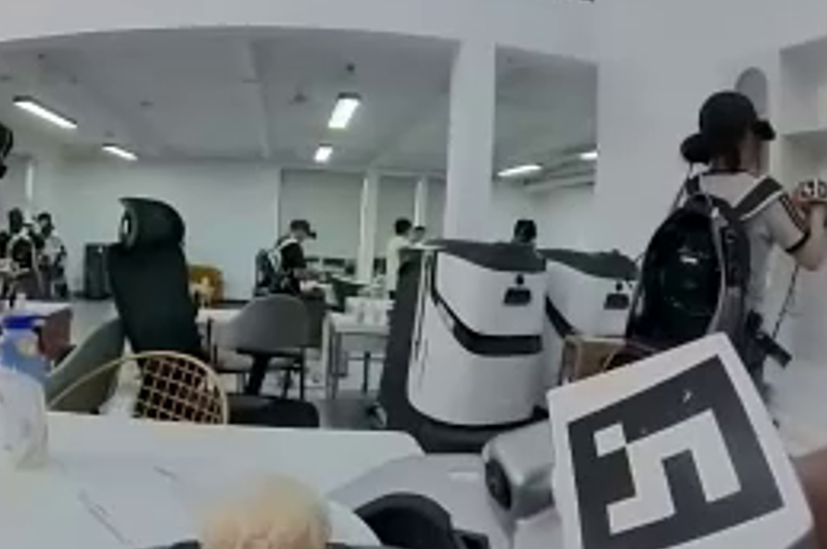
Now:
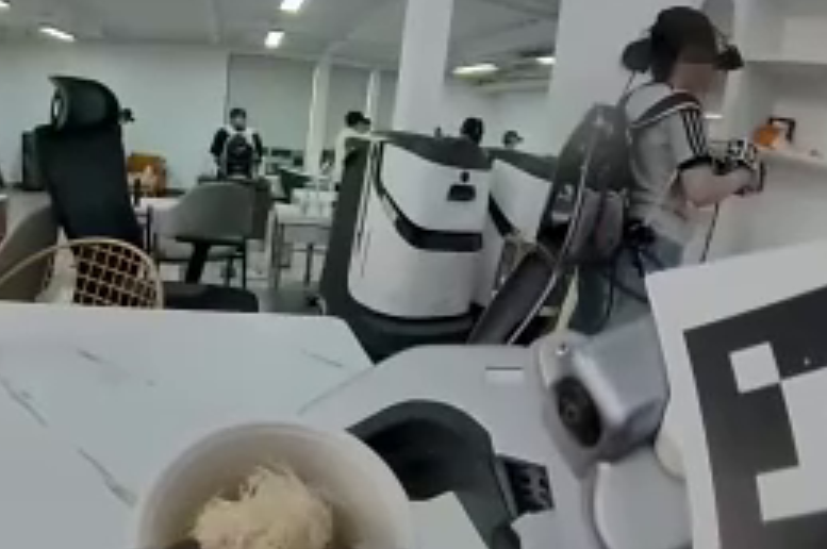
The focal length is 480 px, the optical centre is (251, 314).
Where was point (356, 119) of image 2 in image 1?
[406, 227]
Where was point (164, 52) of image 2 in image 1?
[219, 169]
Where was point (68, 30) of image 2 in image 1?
[130, 149]
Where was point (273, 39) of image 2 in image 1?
[322, 154]
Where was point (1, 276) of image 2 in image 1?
[68, 386]
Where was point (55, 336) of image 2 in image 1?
[131, 451]
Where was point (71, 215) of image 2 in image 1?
[136, 327]
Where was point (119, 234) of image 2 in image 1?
[183, 348]
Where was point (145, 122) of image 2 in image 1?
[200, 233]
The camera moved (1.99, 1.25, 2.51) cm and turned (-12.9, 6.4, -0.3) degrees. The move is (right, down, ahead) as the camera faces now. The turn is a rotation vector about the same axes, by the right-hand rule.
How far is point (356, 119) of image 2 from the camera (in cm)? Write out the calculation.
Match in image 1: (406, 227)
Lens distortion: too large to triangulate
Estimated depth ≈ 445.1 cm
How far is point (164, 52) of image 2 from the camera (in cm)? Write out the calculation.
Match in image 1: (219, 169)
Lens distortion: too large to triangulate
Estimated depth ≈ 444.5 cm
